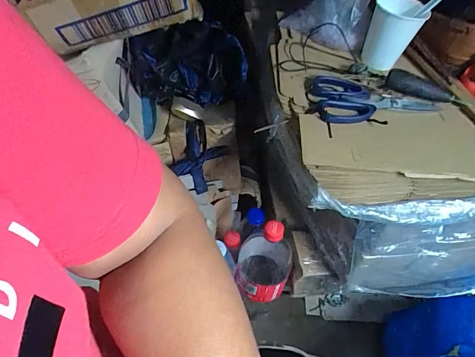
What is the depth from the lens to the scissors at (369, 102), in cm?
48.7
